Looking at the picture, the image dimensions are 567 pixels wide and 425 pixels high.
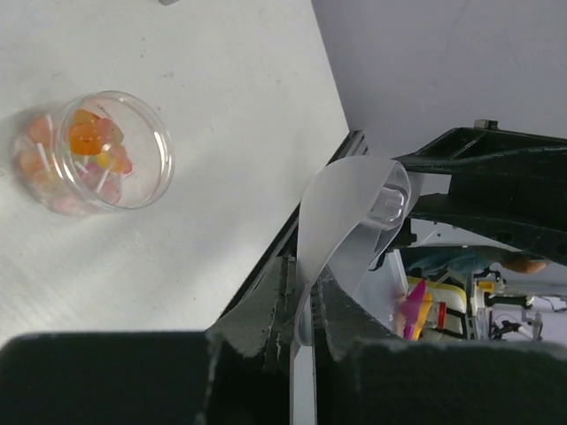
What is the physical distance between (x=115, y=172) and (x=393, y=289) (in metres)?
0.747

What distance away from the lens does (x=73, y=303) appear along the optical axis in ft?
0.939

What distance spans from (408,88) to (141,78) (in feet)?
1.869

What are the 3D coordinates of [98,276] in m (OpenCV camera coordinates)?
(-0.142, 0.050, 0.304)

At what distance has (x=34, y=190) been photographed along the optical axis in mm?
265

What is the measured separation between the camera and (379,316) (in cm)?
80.8

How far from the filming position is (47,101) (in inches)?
11.18

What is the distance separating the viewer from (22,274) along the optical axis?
260 millimetres

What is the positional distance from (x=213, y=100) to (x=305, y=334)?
36.9 cm

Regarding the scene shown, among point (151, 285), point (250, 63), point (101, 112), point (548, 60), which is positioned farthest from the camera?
point (548, 60)

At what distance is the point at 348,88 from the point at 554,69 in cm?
37.4

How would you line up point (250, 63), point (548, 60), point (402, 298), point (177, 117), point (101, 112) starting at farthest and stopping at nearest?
point (402, 298) > point (548, 60) > point (250, 63) > point (177, 117) > point (101, 112)

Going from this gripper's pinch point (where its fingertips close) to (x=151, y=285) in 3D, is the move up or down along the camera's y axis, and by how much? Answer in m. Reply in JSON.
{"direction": "down", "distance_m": 0.044}

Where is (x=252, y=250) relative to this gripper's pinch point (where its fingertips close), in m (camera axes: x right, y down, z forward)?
(-0.046, 0.026, 0.323)

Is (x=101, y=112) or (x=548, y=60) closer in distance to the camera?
(x=101, y=112)

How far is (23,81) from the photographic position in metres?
0.272

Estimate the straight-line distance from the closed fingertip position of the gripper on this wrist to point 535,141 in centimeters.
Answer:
17.7

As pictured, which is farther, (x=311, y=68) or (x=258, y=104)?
(x=311, y=68)

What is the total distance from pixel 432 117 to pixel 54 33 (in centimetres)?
67.6

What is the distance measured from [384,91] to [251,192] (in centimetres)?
45.1

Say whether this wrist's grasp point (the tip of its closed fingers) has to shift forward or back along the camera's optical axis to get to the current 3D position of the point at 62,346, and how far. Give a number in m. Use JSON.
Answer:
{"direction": "back", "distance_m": 0.115}

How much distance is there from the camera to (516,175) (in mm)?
226

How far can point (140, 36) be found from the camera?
1.167 ft

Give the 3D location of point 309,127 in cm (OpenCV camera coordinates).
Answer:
(4.3, -13.7, 62.0)

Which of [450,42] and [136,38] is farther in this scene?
[450,42]

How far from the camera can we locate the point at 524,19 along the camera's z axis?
61.2cm

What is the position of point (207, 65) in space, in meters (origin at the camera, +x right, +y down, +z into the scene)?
(-0.082, -0.161, 0.429)
